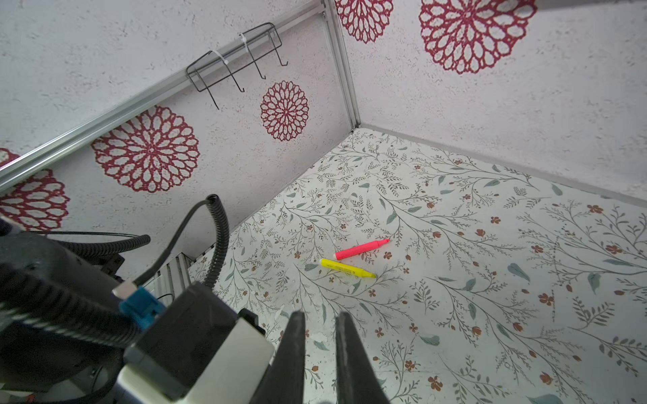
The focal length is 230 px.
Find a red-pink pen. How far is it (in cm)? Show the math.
Location: (362, 249)
Edges: (335, 257), (389, 240)
Apparent size = √((389 - 335)² + (257 - 240)²) = 57 px
True size ≈ 11.8 cm
Distance = focal length · true size / apparent size = 230 · 11.8 / 57 = 47.6 cm
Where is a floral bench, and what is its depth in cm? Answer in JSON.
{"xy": [490, 279], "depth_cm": 37.2}
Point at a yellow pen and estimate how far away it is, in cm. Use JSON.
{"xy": [348, 268], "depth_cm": 45.7}
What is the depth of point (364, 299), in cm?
41.9
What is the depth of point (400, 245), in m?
0.465
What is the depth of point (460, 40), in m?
0.471
